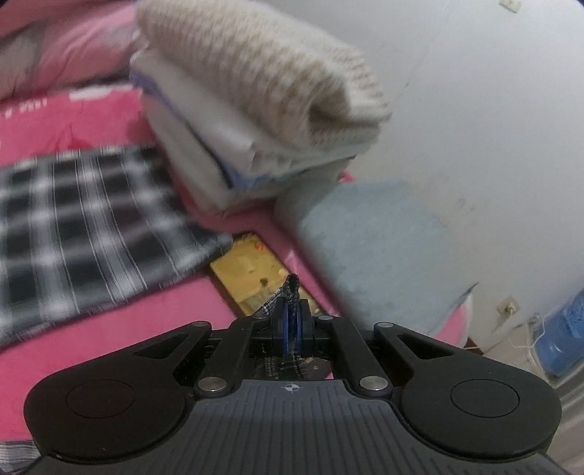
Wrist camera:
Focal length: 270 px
Pixel (210,49) appears at a camera distance of 170mm.
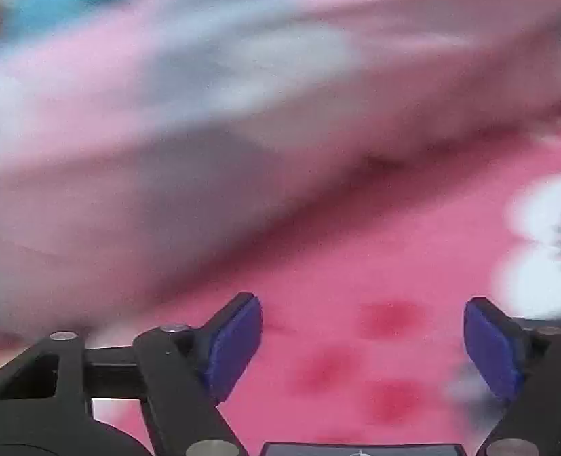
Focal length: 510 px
Pixel (361,326) appears at a camera distance of 423mm.
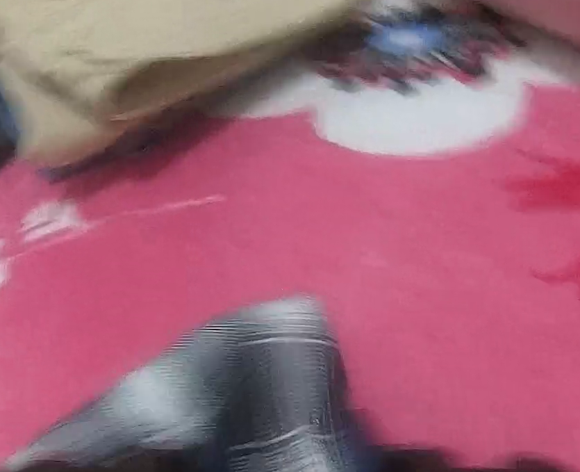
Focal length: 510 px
Pixel (384,261) appears at a camera distance of 198mm.
